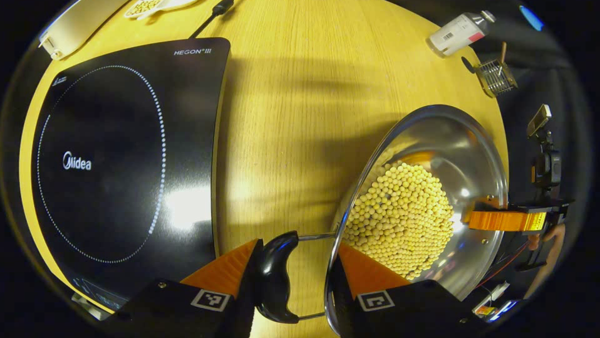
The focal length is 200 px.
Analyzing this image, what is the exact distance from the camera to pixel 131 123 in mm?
115

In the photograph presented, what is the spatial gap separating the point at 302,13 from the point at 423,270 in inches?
16.79

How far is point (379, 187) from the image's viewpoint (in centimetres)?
18.8

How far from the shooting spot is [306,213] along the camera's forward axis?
0.603 feet

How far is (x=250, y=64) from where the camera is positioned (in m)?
0.182

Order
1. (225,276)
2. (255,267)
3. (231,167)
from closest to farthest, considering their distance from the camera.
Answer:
1. (225,276)
2. (255,267)
3. (231,167)

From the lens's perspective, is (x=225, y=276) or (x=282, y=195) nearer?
(x=225, y=276)

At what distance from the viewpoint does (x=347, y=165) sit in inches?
7.74

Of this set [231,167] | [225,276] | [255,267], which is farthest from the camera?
[231,167]

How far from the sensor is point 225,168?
17.1cm

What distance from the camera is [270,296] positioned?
0.326 feet

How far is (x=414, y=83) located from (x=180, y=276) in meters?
0.369

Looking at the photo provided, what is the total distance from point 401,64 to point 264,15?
0.687 ft

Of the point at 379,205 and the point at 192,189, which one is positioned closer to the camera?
the point at 192,189

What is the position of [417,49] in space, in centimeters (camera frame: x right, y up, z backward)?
(20.6, 23.0, -24.3)

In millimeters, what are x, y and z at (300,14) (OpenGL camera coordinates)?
(3, 243, -200)

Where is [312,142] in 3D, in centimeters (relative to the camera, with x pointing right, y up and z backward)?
(1.2, 2.9, -19.0)

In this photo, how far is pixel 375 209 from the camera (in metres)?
0.185

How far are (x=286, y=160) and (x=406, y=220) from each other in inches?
5.77

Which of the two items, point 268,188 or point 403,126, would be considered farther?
point 268,188

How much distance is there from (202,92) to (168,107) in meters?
0.031

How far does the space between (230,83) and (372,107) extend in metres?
0.158

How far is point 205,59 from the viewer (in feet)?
0.433
